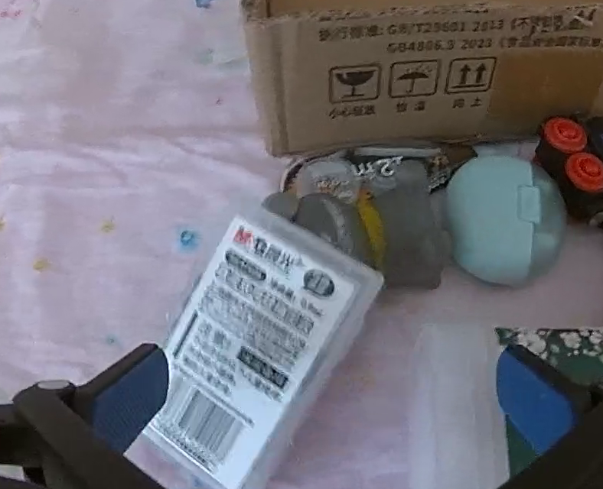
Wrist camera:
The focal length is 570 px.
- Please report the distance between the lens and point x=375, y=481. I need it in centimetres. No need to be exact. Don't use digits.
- Eighteen centimetres.
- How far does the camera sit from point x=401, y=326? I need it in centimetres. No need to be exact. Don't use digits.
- Twenty-one centimetres.
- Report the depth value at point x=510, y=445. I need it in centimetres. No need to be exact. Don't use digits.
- Fourteen centimetres.
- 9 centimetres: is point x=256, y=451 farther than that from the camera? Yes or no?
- Yes.
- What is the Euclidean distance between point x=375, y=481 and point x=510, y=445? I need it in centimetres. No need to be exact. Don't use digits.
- Five centimetres.
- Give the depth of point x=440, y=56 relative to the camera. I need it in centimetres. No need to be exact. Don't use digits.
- Twenty-one centimetres.
